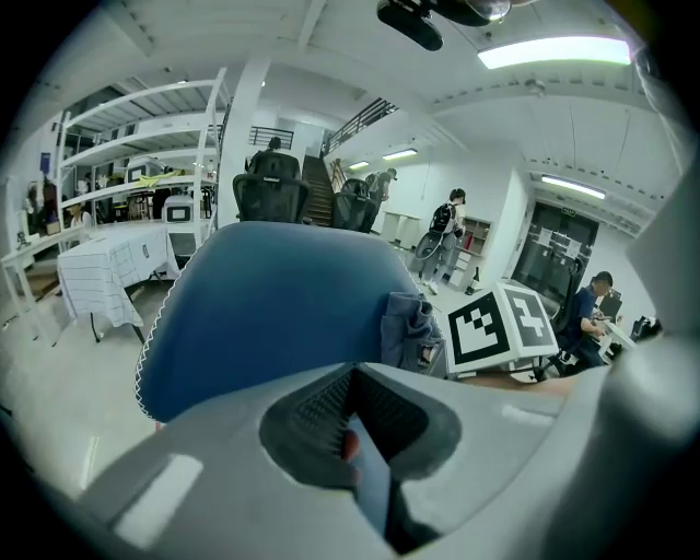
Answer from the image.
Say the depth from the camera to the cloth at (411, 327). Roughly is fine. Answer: 0.23 m
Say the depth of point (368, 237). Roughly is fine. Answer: 0.24 m
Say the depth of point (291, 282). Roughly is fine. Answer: 0.18 m
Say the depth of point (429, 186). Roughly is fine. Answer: 3.19 m
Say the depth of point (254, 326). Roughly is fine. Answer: 0.16 m
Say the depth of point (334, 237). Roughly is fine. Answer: 0.21 m
